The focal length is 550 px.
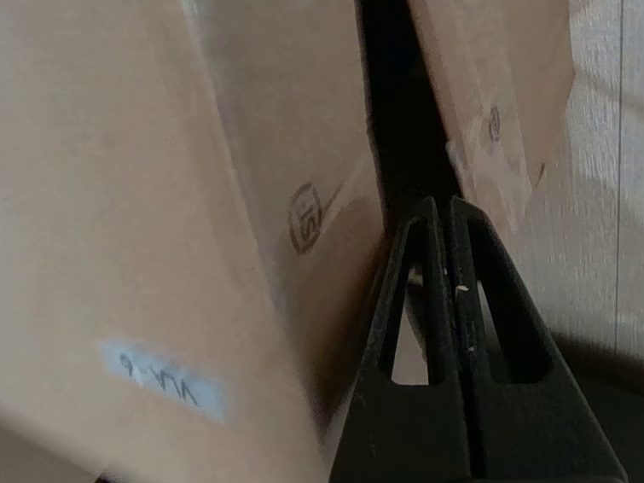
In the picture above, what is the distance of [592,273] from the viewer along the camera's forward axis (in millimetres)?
331

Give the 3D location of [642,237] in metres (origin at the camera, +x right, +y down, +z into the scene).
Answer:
(0.182, -0.002, 0.288)

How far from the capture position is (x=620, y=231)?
29.3cm

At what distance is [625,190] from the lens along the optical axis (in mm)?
271

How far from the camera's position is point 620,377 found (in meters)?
0.40

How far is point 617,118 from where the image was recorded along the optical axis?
0.795 ft

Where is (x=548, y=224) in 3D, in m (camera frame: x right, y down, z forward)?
(0.138, -0.010, 0.318)

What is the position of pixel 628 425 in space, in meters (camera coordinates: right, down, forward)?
(0.197, 0.119, 0.329)

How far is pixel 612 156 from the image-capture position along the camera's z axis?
0.850ft

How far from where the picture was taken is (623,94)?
232 mm

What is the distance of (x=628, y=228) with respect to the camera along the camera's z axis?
0.29 meters

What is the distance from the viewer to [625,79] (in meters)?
0.23
